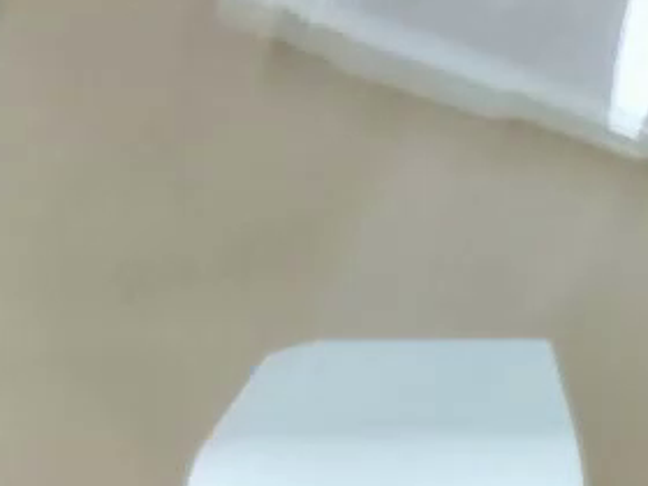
Query: Find the depth of the spot at (21, 443). Answer in centimeters. Number only.
Result: 44.6
Query: Find the depth of the spot at (343, 244). Answer in centimeters. Number only.
Result: 38.5
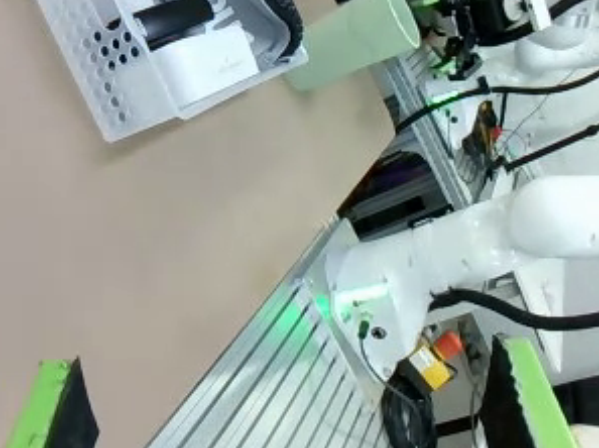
Query: Find the depth of the spot at (418, 344). Answer in centimeters. Number only.
Result: 113.9
Query: Find the depth of the spot at (7, 132). Answer in centimeters. Number only.
Result: 44.3
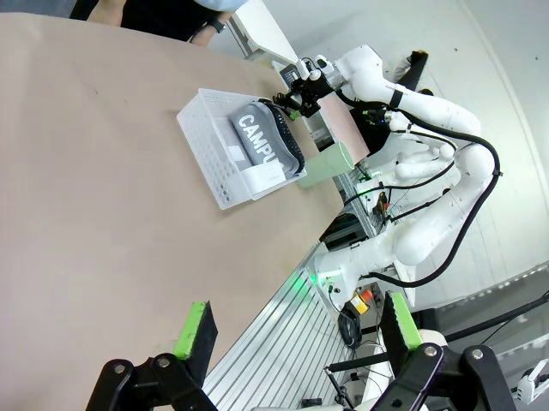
Query: Find the depth of the spot at (231, 394). Answer in centimeters. Number only.
Result: 55.2
Query: Find the depth of the spot at (517, 150). Answer in centimeters. Number only.
Result: 228.9
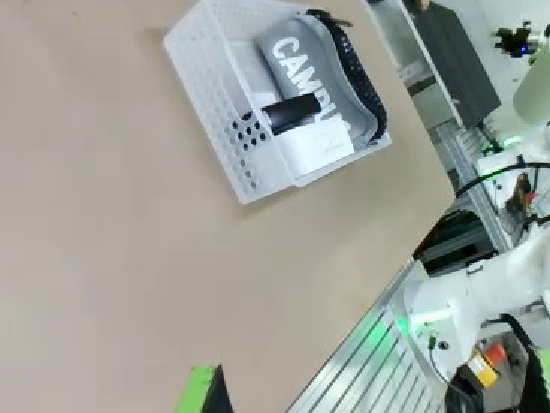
Query: Find the depth of the spot at (496, 150). Answer in centimeters. Number only.
Result: 199.1
Query: Find the depth of the spot at (129, 202). Answer in centimeters. Number only.
Result: 43.7
